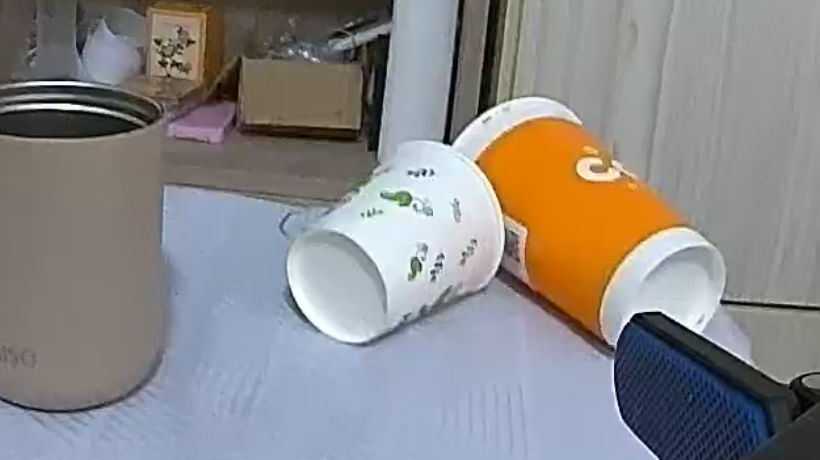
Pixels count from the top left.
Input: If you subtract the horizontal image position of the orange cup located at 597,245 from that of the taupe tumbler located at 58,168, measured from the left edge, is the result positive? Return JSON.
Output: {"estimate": "no"}
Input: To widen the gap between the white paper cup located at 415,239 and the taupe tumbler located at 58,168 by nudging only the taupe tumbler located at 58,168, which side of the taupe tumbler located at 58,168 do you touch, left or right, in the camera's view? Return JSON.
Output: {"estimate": "right"}
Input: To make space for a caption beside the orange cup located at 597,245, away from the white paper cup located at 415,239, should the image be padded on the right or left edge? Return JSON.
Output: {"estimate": "right"}
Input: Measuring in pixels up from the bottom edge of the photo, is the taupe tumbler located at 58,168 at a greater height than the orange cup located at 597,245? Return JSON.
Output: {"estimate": "yes"}
